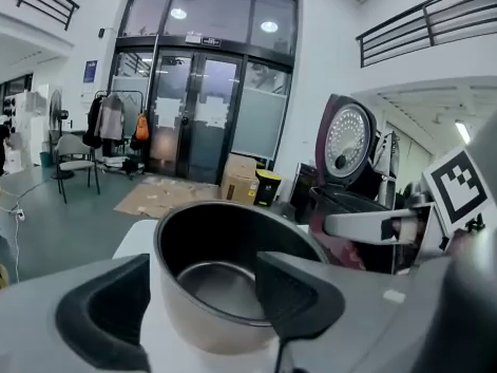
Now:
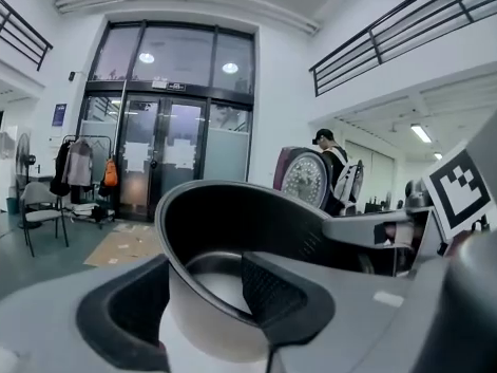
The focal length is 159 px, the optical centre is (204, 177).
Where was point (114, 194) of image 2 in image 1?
[145, 149]
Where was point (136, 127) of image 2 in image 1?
[167, 86]
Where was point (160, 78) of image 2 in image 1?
[194, 33]
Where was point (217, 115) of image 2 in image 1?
[253, 76]
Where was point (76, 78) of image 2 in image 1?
[106, 35]
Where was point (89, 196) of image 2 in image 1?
[120, 149]
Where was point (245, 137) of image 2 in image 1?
[282, 101]
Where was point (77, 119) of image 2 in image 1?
[108, 75]
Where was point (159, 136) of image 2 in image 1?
[191, 96]
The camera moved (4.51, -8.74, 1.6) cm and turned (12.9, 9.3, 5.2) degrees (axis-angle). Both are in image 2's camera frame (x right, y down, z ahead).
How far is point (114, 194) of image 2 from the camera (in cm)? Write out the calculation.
Same point in image 1: (145, 149)
Lens distortion: too large to triangulate
Depth by eye ≈ 278.2 cm
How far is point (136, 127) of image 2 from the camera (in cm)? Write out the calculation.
Same point in image 1: (167, 86)
Lens distortion: too large to triangulate
Depth by eye ≈ 280.2 cm
